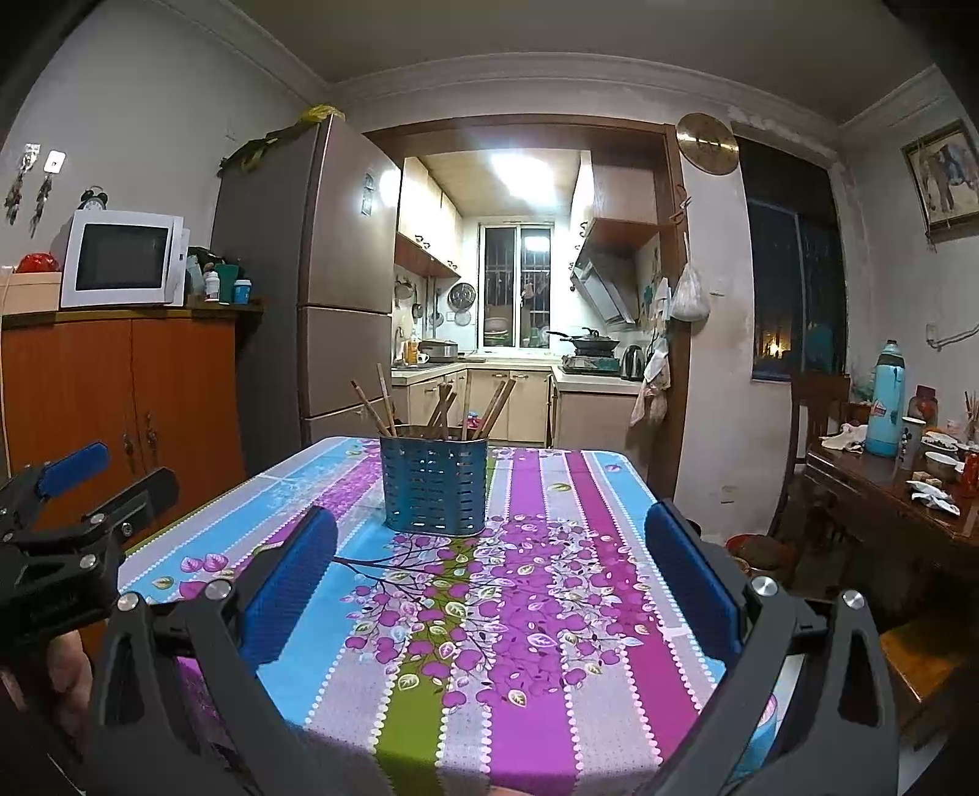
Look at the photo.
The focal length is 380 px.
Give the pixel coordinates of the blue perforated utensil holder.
(433, 485)
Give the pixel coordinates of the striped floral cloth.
(551, 613)
